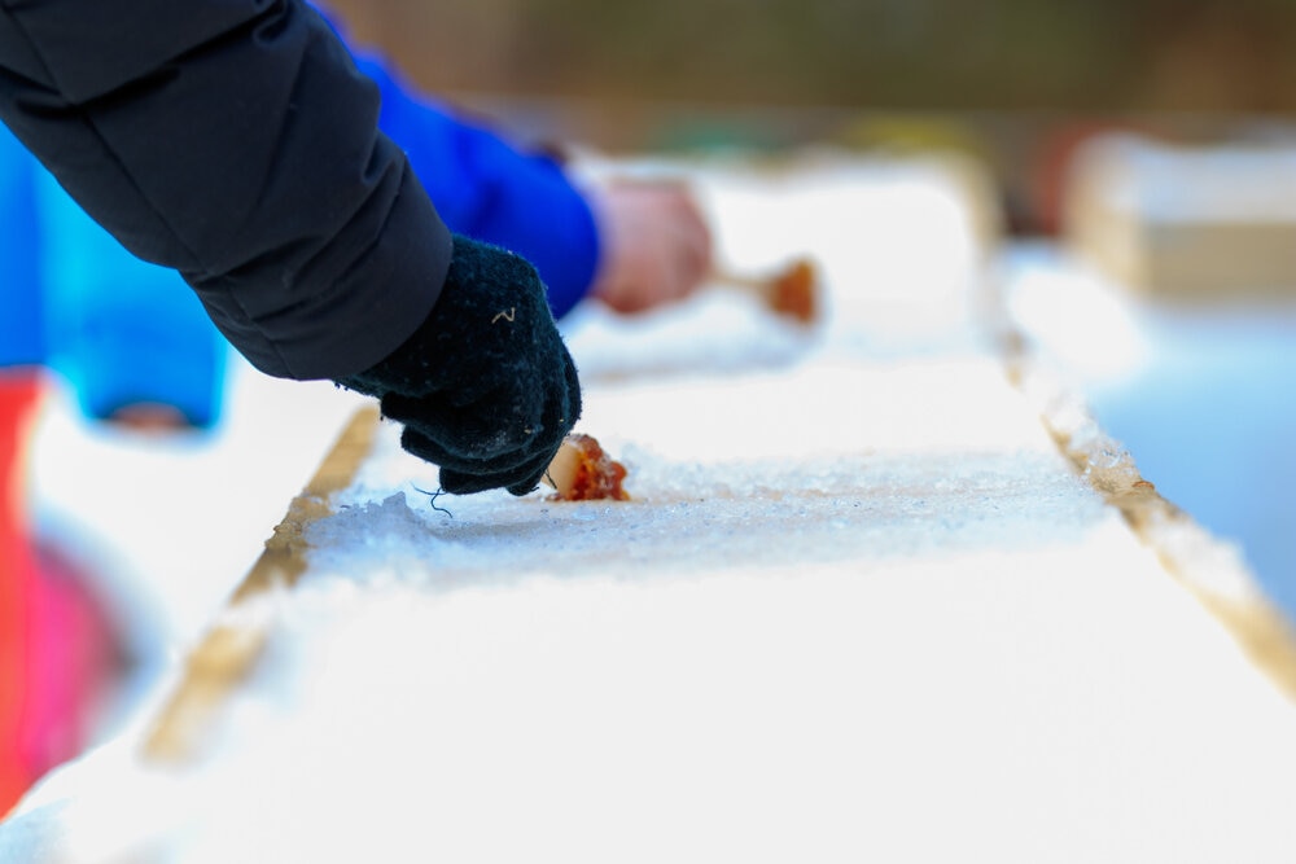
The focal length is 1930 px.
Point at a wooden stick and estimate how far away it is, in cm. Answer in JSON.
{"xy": [780, 289], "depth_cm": 134.3}
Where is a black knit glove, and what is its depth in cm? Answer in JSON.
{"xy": [482, 377], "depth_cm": 81.1}
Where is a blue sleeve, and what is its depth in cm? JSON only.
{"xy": [494, 189], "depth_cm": 116.6}
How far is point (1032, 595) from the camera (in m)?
0.755
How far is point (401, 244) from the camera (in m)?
0.804
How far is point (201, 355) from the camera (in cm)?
119.8
